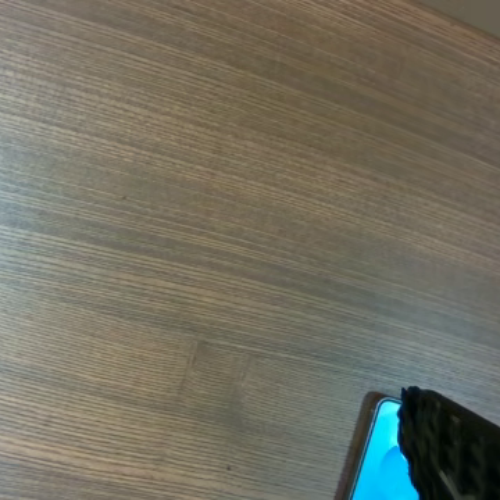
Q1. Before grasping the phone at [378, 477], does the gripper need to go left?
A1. No.

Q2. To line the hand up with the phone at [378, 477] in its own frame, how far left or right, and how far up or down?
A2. 128mm to the right, 209mm down.

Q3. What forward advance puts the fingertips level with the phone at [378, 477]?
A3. ~142mm.

